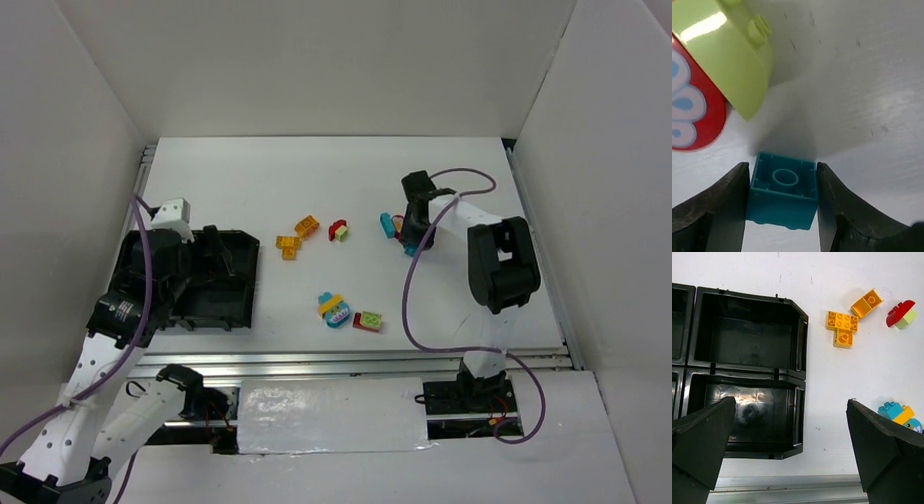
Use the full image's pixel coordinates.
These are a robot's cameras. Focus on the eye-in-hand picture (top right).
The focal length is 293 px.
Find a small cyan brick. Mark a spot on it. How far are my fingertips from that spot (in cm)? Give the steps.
Where the fingertips would meet: pixel (782, 169), depth ≈ 14.9 cm
Small cyan brick: pixel (782, 198), depth ≈ 12.9 cm
Forward = object depth - fingertip depth = 12.9 - 14.9 = -2.0 cm
Right of the fingertips ≈ 0.1 cm
Down from the fingertips ≈ 1.0 cm
Total distance = √(forward² + right² + down²) = √((-2.0)² + 0.1² + 1.0²) = 2.2 cm
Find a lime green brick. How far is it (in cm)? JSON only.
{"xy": [724, 46], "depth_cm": 9.9}
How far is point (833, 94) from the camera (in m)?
0.14
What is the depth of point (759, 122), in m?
0.15
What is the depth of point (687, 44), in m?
0.10
